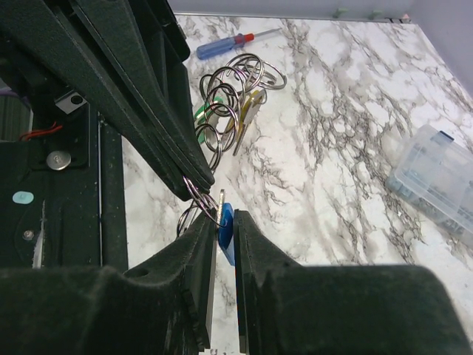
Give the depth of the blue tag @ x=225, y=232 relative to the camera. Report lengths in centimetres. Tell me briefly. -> About 14 centimeters from the camera.
